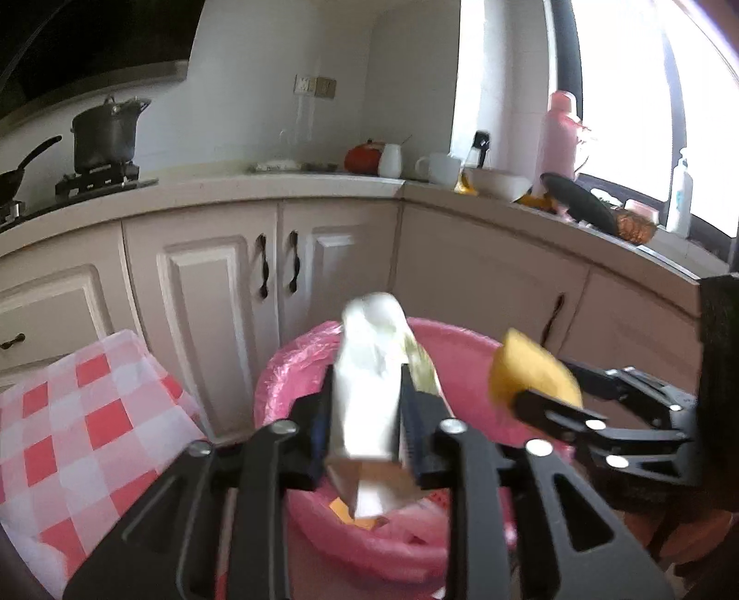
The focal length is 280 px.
- Let me know how far beyond the point at (334, 537) the point at (433, 198) sits along the viewing direction.
- 44.4 centimetres
- is the point at (468, 287) behind the point at (369, 60) depth-wise
Yes or no?
- no
- Compute the norm of the vector from the point at (468, 287) to the point at (334, 537).
- 51.2 centimetres
